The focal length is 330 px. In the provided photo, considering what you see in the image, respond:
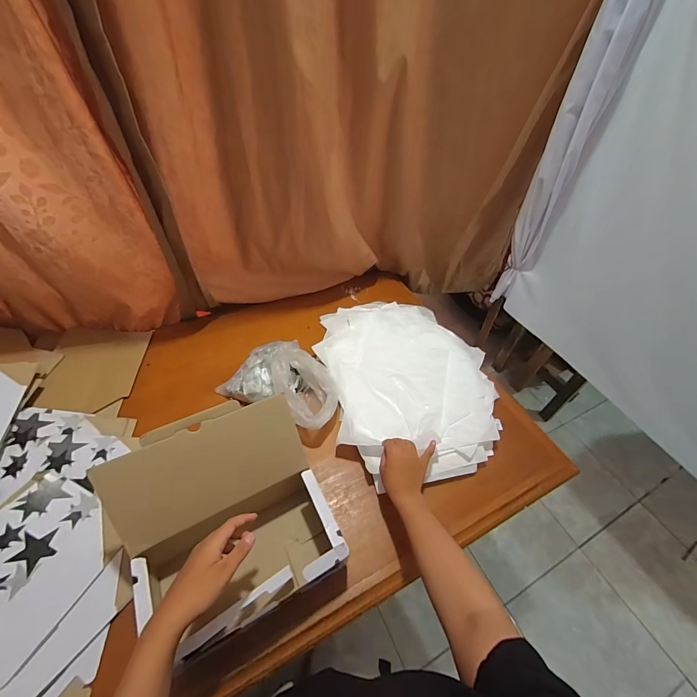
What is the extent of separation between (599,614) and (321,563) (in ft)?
4.39

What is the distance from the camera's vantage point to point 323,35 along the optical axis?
21.71 inches

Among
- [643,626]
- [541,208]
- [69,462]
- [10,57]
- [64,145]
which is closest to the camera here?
[10,57]

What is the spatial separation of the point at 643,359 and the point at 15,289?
4.870 ft

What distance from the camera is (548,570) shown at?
1244 millimetres

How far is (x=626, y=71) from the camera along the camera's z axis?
0.69 m

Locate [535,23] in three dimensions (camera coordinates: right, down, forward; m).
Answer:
(0.373, -0.650, 0.650)

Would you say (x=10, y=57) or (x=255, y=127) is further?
(x=255, y=127)

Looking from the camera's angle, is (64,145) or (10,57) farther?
(64,145)

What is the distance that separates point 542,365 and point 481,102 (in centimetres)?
124.9

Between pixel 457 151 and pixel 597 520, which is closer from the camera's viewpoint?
pixel 457 151

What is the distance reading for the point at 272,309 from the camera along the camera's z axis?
3.200 ft

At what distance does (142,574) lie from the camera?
45.2cm

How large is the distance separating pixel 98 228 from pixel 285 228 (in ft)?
1.24

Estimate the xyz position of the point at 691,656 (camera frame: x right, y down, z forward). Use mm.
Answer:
(1186, 1064, 1126)

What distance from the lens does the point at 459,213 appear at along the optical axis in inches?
38.59

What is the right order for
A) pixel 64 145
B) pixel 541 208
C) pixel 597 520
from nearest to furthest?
pixel 64 145 → pixel 541 208 → pixel 597 520

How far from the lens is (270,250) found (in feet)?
2.80

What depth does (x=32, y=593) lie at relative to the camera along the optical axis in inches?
19.10

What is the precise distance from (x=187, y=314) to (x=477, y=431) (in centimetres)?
81.2

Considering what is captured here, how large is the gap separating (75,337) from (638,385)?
1.47m

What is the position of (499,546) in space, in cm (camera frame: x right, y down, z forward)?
(59.4, 77.9, 127.9)

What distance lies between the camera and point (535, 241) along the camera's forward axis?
939 millimetres
